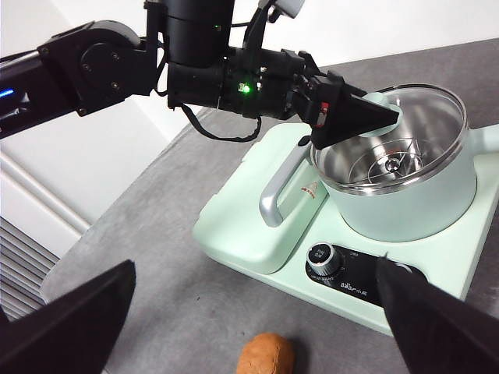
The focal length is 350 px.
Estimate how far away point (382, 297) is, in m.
0.117
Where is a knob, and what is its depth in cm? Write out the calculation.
Position in the image: (323, 257)
Edges: (312, 246), (334, 271)
Size in pixels = sqrt((334 - 312)**2 + (271 - 246)**2) = 33 px
Actual size ~ 3.7 cm
Depth = focal length * actual size / size in pixels = 350 * 3.7 / 33 = 39.2 cm
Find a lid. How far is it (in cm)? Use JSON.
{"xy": [375, 163], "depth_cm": 39.7}
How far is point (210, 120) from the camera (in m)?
1.016
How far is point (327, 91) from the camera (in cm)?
31.0
